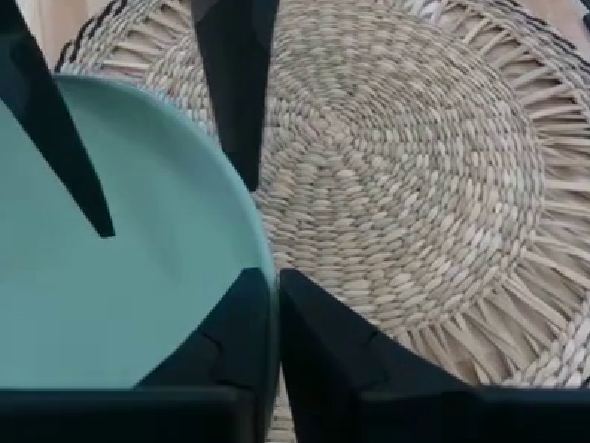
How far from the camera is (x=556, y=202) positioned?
0.290m

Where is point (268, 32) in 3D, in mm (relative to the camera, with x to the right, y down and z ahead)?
(-6, -45, 115)

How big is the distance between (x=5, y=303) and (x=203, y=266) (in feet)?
0.218

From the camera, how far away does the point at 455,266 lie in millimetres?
265

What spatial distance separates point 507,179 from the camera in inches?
11.56

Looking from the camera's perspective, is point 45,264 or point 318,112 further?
point 318,112

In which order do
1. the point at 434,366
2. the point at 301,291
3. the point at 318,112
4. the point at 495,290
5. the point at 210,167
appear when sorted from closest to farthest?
the point at 434,366 < the point at 301,291 < the point at 210,167 < the point at 495,290 < the point at 318,112

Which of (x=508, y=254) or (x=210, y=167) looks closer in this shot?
(x=210, y=167)

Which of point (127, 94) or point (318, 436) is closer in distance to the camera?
point (318, 436)

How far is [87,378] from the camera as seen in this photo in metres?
0.137

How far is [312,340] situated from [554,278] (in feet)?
0.758

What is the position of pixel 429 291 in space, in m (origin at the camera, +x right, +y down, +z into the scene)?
(0.067, 0.035, 0.257)

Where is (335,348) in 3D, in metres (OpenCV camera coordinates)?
(0.006, 0.018, 0.071)

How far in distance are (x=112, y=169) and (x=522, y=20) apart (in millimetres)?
340

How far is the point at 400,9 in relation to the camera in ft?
1.166

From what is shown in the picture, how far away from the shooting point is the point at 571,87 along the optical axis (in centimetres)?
33.3

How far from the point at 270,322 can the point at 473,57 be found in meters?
0.304

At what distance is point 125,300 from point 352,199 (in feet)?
0.539

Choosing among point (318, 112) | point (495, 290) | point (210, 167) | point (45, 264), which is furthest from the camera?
point (318, 112)

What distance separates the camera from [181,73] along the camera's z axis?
30.6cm

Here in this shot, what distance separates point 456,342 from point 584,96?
19.4cm

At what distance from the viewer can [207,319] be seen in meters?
0.079

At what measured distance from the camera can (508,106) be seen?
32.0cm
